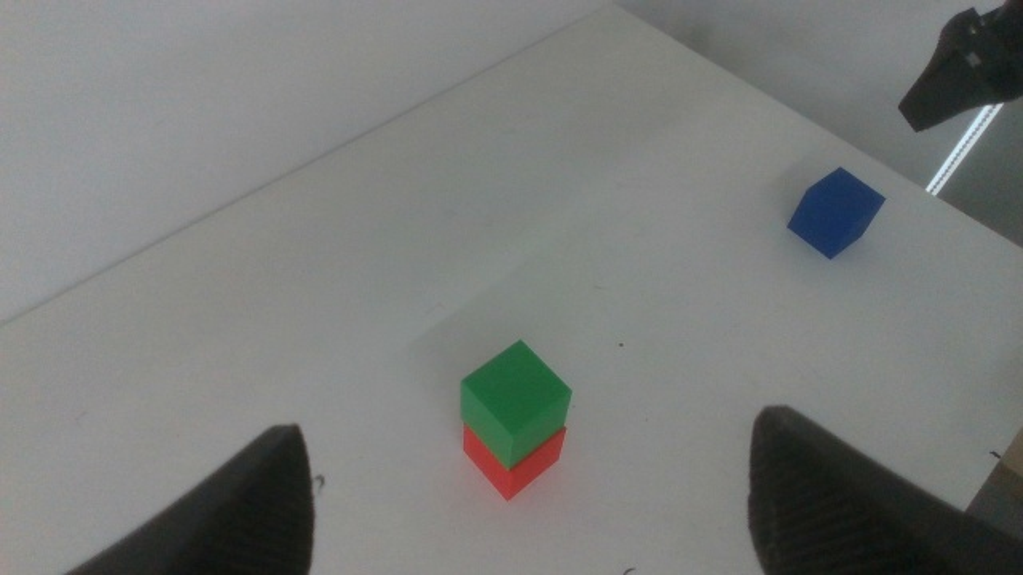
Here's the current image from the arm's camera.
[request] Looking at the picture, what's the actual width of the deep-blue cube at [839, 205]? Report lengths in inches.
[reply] 2.4 inches.
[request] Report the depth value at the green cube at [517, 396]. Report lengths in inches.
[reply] 17.0 inches.
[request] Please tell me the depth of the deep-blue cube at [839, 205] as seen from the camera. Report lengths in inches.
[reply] 24.3 inches.
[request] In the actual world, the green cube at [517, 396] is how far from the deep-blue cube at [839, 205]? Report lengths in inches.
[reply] 14.2 inches.
